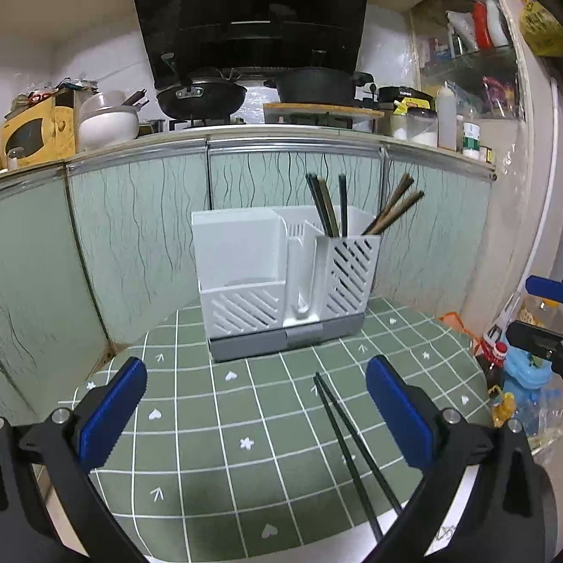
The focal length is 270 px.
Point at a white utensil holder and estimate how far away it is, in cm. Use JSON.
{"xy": [270, 270], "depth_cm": 32.5}
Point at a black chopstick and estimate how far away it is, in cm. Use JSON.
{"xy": [362, 493], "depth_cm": 18.2}
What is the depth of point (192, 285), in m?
0.77
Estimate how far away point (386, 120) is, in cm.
76.3
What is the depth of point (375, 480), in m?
0.19
